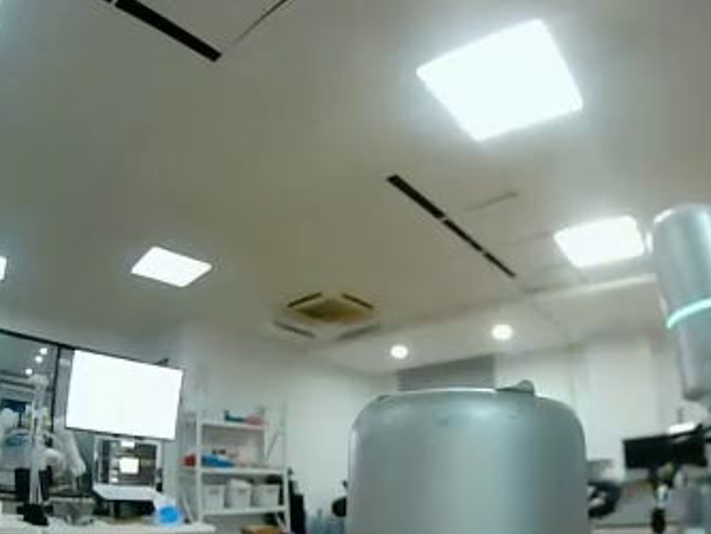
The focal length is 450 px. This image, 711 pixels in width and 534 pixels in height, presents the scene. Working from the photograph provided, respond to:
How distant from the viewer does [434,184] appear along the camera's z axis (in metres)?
2.757

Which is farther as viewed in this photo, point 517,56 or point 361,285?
point 361,285

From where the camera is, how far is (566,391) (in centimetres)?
454.5

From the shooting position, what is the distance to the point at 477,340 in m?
5.131

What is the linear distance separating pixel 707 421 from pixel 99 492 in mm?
2171

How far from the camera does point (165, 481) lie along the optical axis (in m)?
4.300

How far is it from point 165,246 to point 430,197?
2092mm

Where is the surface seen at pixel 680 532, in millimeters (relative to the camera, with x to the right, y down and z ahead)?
(271, 220, 261)

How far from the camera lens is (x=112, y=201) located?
2.855 metres

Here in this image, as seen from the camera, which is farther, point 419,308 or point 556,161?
point 419,308

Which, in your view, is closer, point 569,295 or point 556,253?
point 556,253

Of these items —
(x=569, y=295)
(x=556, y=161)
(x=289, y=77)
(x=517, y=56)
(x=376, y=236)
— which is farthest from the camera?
(x=569, y=295)

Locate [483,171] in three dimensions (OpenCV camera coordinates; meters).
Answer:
(0.728, -0.586, 2.596)

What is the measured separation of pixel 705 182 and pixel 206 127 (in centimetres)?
298.8

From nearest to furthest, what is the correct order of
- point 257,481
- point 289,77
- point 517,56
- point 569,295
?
point 517,56 → point 289,77 → point 569,295 → point 257,481

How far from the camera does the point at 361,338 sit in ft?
17.217

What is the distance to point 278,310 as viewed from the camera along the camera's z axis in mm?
4635

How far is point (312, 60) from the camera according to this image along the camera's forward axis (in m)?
1.955

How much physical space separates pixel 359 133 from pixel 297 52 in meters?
0.631

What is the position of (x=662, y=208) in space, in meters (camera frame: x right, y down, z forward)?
(2.034, -0.515, 2.579)

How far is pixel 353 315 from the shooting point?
4.714 metres

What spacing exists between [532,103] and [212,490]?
421.7 centimetres

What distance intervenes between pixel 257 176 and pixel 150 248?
1.330m
